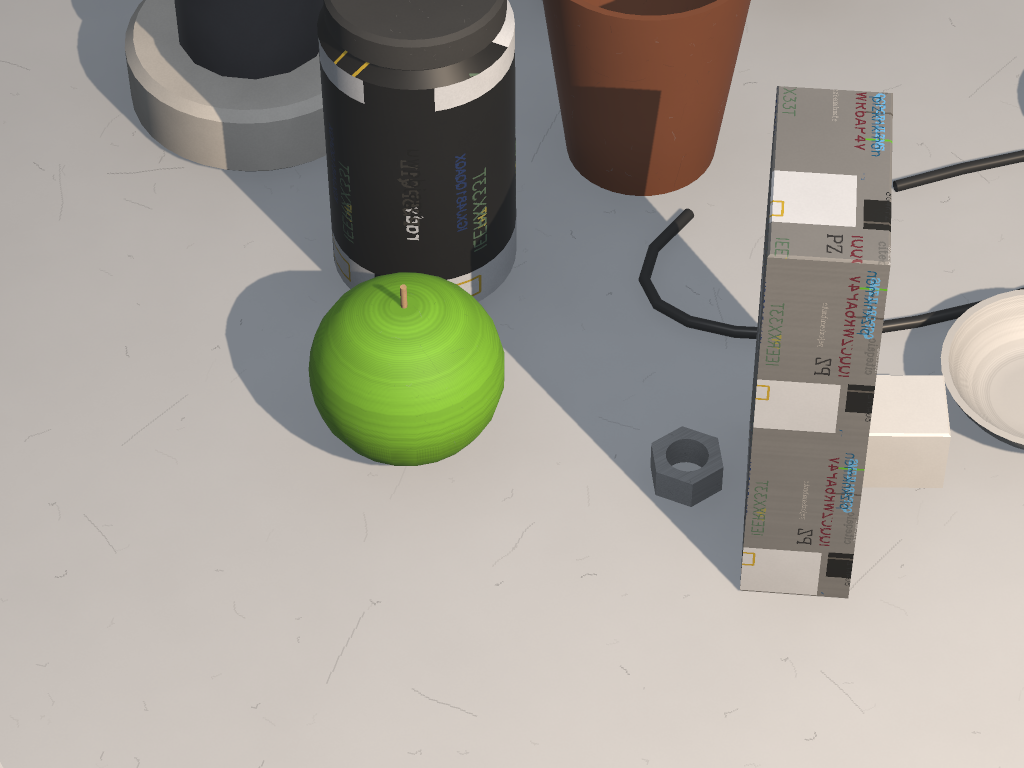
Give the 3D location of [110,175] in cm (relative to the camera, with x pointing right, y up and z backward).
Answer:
(-17.0, 8.8, -123.4)

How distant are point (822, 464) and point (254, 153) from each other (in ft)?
1.050

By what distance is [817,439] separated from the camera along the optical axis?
3.326 feet

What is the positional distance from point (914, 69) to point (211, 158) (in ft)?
1.017

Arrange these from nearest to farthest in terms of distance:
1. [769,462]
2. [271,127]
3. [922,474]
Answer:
1. [769,462]
2. [922,474]
3. [271,127]

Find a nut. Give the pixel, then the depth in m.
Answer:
(690,452), 1.119 m

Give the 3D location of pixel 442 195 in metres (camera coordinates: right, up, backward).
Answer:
(-0.027, 0.073, -1.122)

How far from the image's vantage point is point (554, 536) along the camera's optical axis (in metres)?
1.099

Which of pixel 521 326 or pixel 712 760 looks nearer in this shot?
pixel 712 760

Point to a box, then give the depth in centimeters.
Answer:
(817, 338), 97.7 centimeters

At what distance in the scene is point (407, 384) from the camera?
107.4 cm

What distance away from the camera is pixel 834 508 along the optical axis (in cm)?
104.0

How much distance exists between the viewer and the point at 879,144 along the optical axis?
98.6 centimetres

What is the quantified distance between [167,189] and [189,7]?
0.078 meters

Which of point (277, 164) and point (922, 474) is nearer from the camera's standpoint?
point (922, 474)

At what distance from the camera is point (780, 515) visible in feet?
3.431

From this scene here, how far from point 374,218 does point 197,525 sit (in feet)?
0.456

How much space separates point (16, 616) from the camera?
3.525 ft

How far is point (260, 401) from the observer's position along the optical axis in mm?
1146
